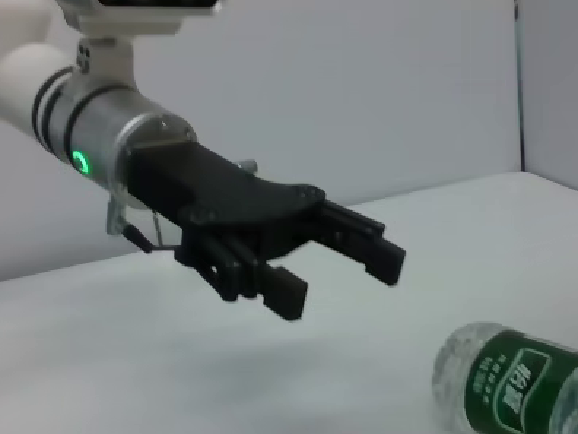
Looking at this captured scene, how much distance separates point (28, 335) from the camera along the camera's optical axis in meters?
0.718

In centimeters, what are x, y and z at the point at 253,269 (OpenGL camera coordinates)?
(-1.7, -2.4, -41.0)

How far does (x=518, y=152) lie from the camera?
0.968 metres

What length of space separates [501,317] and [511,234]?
6.87 inches

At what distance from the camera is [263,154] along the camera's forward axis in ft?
2.970

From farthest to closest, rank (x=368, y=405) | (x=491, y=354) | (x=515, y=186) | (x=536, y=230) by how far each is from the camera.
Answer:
(x=515, y=186) → (x=536, y=230) → (x=368, y=405) → (x=491, y=354)

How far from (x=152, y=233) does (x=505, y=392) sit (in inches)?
20.98

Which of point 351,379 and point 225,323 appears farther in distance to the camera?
point 225,323

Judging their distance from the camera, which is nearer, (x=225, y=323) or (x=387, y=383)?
(x=387, y=383)

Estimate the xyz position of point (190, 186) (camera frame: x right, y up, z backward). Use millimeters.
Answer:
(-49, 15, -441)

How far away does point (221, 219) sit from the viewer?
0.419 metres

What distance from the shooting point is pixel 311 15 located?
0.875 meters

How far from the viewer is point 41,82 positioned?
1.680 feet

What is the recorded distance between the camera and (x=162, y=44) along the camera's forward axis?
0.853m

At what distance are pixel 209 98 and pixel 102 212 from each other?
153 millimetres

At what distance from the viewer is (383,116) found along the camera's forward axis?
36.28 inches

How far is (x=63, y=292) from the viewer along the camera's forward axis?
2.628 feet

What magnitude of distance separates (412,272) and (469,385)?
0.281 metres

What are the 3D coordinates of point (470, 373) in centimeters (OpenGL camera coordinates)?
(9.5, -8.2, -45.5)

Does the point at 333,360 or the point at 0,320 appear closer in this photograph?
the point at 333,360

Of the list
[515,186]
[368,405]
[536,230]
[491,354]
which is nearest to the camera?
[491,354]

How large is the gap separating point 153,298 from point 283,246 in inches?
13.07

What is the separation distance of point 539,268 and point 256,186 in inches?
13.22
